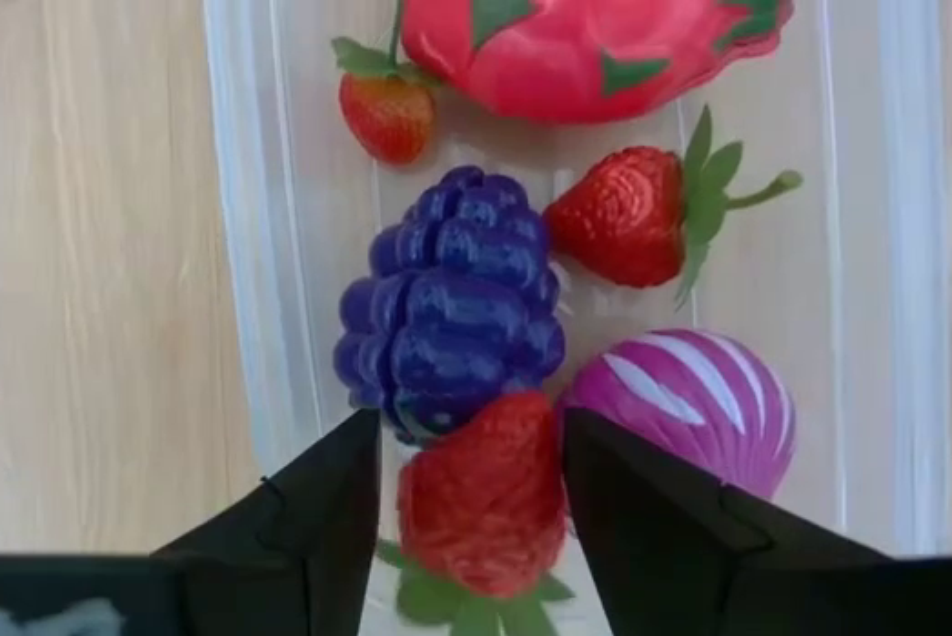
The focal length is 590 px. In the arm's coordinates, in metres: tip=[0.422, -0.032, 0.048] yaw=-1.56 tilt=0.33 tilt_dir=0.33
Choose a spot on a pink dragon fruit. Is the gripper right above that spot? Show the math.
Pink dragon fruit: at (594, 46)
Spot straight below the gripper: (471, 433)
Gap right in the picture ≈ 0.022 m
Gap up in the picture ≈ 0.071 m
Picture right, in the arm's axes = (cos(yaw), sin(yaw)) = (cos(-1.56), sin(-1.56)) = (0.011, -1.000)
Picture up, in the arm's axes = (-sin(yaw), cos(yaw)) = (1.000, 0.011)
Move = gap right × picture right + gap up × picture up = 0.022 × (0.011, -1.000) + 0.071 × (1.000, 0.011) = (0.071, -0.021) m
Goal = tip + move = (0.422, -0.032) + (0.071, -0.021) = (0.493, -0.053) m
Distance to move = √(0.071² + (-0.021)²) = 0.074 m
Lined up (within 0.02 m)? 0.074 ≥ 0.02, so no
